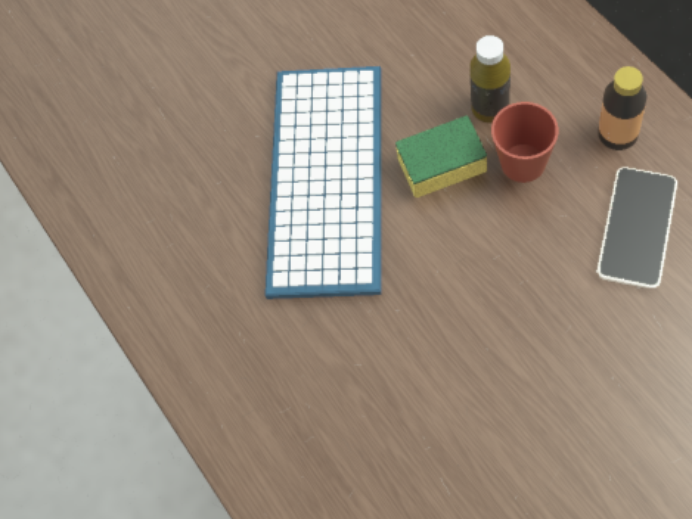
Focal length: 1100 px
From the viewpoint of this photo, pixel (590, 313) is 1.20 m away.
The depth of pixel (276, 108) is 1.34 m.
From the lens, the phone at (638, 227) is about 1.22 m away.
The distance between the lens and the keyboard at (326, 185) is 1.28 m.
